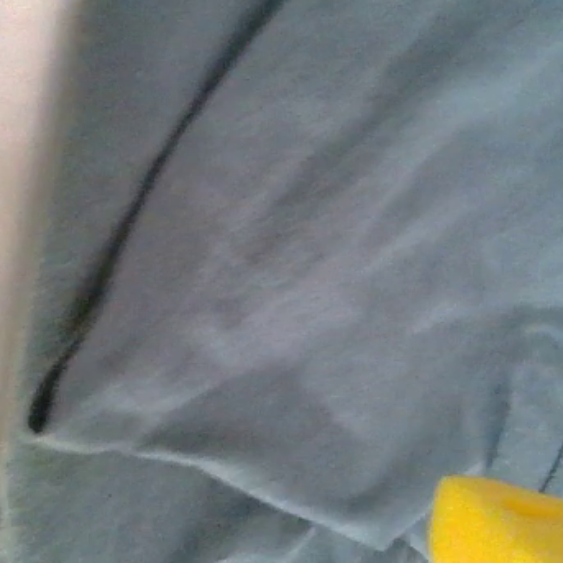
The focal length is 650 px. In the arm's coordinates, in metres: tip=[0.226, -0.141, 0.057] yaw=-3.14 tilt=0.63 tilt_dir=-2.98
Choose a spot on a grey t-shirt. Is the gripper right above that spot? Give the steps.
Grey t-shirt: pixel (378, 253)
Where the gripper would land: (125, 431)
Gap right in the picture ≈ 0.056 m
Gap up in the picture ≈ 0.022 m
Picture right, in the arm's axes = (cos(yaw), sin(yaw)) = (cos(-3.14), sin(-3.14)) = (-1.000, -0.002)
Picture up, in the arm's axes = (-sin(yaw), cos(yaw)) = (0.002, -1.000)
Move = gap right * picture right + gap up * picture up = 0.056 * (-1.000, -0.002) + 0.022 * (0.002, -1.000) = (-0.056, -0.022) m
Target = tip + move = (0.226, -0.141) + (-0.056, -0.022) = (0.170, -0.163) m
Length of the move = sqrt((-0.056)^2 + (-0.022)^2) = 0.060 m
Lined up (within 0.02 m)? 0.060 >= 0.02, so no
